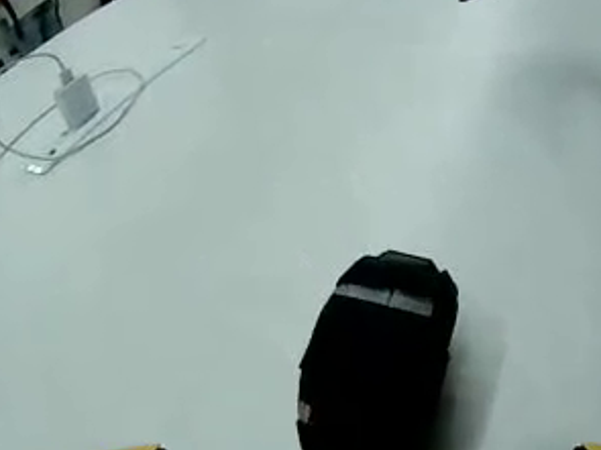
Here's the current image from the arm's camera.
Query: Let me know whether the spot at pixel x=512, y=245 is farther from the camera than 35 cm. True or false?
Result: False.
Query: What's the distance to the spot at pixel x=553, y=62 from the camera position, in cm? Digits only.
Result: 40.4
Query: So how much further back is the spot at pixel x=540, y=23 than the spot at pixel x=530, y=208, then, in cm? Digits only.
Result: 22.7
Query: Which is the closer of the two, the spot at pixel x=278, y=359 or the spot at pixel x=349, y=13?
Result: spot at pixel x=278, y=359
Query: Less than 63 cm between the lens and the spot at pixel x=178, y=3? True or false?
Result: False.
